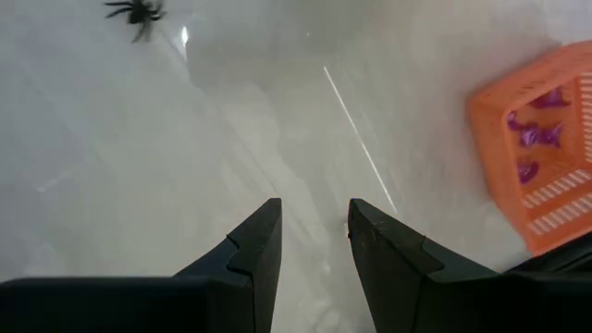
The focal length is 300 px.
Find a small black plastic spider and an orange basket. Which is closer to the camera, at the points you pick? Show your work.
Small black plastic spider: pixel (144, 14), depth ≈ 18.9 cm
Orange basket: pixel (531, 111), depth ≈ 25.4 cm
Depths: 18.9 < 25.4
Closer to the camera: small black plastic spider
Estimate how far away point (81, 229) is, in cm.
25.0
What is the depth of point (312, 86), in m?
0.225
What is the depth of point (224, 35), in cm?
20.1
